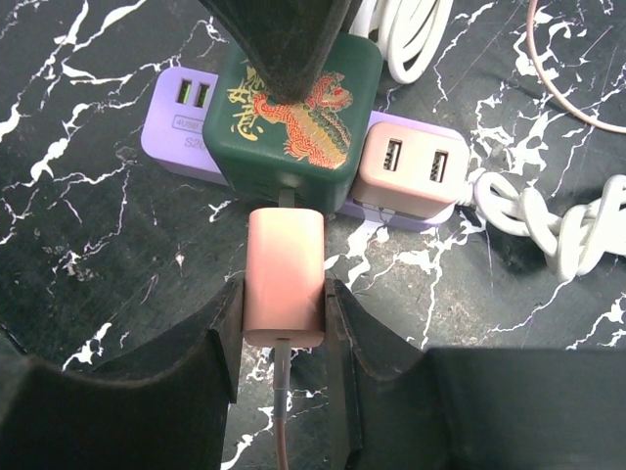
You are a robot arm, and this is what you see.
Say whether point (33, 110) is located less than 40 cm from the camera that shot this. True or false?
True
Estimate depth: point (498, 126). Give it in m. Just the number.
0.239
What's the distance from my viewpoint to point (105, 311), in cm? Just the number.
23.2
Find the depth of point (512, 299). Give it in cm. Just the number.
23.0
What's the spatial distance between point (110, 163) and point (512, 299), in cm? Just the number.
23.7
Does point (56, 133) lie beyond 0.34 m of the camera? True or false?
False
